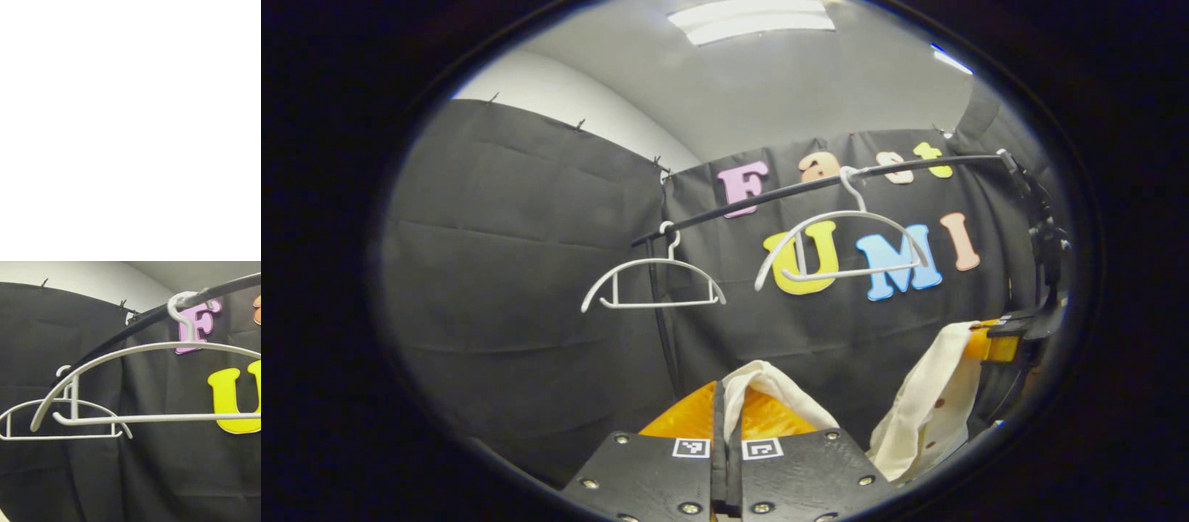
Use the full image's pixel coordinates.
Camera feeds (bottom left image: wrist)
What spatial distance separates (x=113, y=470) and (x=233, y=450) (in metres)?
0.52

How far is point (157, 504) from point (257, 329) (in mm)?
942

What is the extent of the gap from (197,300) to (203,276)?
8.613 feet

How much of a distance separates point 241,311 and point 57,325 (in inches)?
34.24

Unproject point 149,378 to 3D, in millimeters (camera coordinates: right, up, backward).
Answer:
(90, 67, -1070)

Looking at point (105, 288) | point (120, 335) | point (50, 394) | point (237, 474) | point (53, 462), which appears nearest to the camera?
point (50, 394)

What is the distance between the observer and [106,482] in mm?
872

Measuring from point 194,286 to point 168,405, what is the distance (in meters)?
2.29

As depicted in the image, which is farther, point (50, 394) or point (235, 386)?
point (235, 386)

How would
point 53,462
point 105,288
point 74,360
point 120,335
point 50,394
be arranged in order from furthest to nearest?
point 105,288, point 74,360, point 53,462, point 120,335, point 50,394

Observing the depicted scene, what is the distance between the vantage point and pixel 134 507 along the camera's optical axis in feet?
2.88

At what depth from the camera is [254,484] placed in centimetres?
57.7

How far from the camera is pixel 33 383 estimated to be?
0.87 metres

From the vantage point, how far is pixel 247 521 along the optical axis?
1.761 feet

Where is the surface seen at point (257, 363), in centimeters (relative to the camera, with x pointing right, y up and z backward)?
(45.8, 13.9, -73.7)

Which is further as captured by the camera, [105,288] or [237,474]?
[105,288]

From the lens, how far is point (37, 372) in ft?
2.97

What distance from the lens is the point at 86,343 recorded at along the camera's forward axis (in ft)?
3.71

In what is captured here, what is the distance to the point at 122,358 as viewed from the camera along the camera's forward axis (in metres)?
1.21

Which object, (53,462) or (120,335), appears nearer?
(120,335)

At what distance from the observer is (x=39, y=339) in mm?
964

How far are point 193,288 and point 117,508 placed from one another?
2802mm

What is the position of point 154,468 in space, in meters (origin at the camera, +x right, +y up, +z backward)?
(0.092, -0.361, -0.881)
